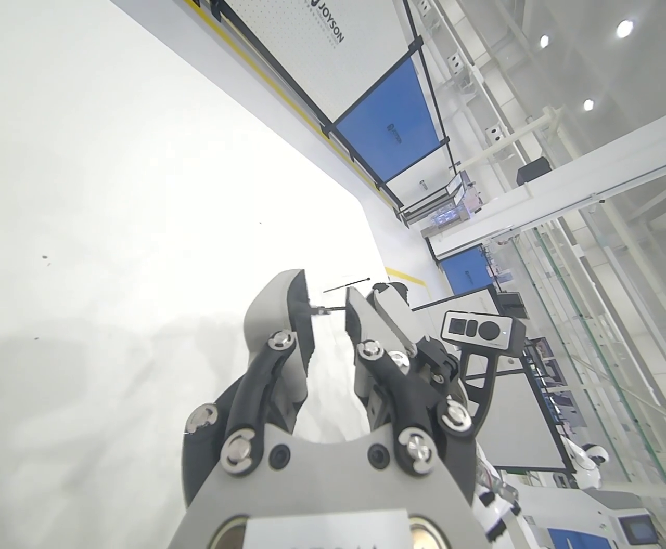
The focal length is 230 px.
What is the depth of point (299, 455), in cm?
6.0
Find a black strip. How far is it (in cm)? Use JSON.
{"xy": [281, 69], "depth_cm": 184.2}
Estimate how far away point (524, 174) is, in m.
3.169
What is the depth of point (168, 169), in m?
0.232
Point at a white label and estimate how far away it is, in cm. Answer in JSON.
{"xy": [368, 528], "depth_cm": 4.6}
